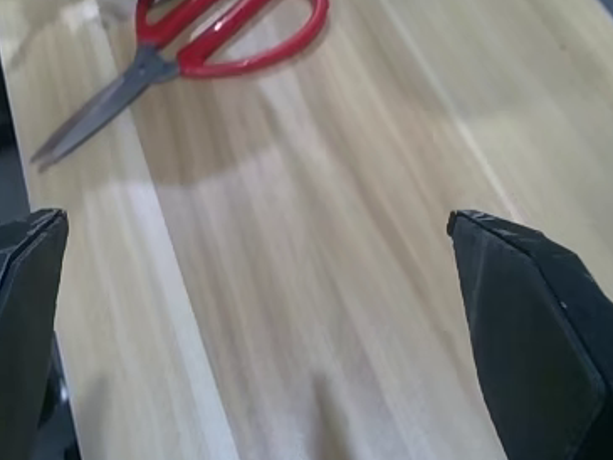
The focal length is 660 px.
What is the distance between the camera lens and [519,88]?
12.41 inches

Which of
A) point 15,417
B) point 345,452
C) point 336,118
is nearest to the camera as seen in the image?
point 15,417

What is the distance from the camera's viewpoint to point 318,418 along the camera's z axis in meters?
0.24

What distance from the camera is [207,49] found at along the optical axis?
1.017 ft

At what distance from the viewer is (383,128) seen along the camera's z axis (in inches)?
11.80

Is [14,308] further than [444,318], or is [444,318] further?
[444,318]

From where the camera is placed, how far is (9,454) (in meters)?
0.09

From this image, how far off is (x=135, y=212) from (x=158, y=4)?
0.12m

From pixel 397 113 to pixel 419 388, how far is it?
123mm

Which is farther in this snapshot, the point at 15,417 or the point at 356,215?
the point at 356,215

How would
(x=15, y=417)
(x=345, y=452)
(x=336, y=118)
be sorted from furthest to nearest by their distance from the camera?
1. (x=336, y=118)
2. (x=345, y=452)
3. (x=15, y=417)

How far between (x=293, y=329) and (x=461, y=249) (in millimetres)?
132

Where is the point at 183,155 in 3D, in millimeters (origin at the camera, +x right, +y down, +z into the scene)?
(-53, -33, 284)

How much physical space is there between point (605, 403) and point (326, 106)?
232 mm

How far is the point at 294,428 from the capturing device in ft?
0.78

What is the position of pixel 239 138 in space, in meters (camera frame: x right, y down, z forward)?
(-0.030, -0.041, 0.291)

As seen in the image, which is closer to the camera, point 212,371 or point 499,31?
point 212,371

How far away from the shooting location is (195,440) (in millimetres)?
231

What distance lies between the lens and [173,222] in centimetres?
26.8

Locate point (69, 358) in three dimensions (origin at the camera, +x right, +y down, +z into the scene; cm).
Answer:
(-8.8, 4.8, 23.9)

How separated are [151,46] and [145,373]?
0.16m

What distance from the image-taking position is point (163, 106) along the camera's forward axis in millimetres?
295

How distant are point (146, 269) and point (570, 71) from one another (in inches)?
8.36
